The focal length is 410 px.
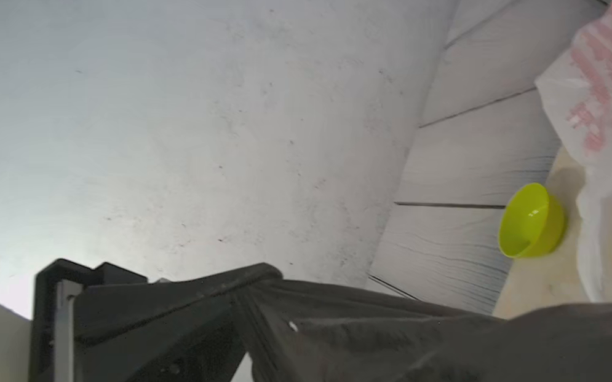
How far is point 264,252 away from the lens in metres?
0.67

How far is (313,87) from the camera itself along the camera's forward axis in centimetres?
64.7

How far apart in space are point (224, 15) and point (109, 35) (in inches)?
6.07

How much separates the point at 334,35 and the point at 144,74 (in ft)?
0.90

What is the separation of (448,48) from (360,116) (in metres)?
0.17

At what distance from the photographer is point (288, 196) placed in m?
0.66

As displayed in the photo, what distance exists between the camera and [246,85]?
63.7 centimetres

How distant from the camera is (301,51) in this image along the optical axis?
639 mm

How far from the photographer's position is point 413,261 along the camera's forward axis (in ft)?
2.26

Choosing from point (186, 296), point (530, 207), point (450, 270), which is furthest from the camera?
point (450, 270)

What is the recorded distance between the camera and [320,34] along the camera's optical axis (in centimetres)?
63.9

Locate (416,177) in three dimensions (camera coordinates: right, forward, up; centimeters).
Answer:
(18.6, 67.3, 1.8)

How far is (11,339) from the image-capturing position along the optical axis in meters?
0.16

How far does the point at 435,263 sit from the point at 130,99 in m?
0.53

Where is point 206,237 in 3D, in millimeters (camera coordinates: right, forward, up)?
(-147, 656, -71)

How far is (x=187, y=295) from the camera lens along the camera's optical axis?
6.19 inches

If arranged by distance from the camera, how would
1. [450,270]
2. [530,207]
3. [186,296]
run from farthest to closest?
[450,270], [530,207], [186,296]

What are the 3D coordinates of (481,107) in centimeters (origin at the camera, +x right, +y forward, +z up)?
(29.3, 66.7, 12.7)

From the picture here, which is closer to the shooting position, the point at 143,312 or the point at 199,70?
the point at 143,312

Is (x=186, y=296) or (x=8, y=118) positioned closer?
(x=186, y=296)

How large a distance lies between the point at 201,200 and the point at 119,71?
194 mm

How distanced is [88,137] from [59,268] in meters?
0.49
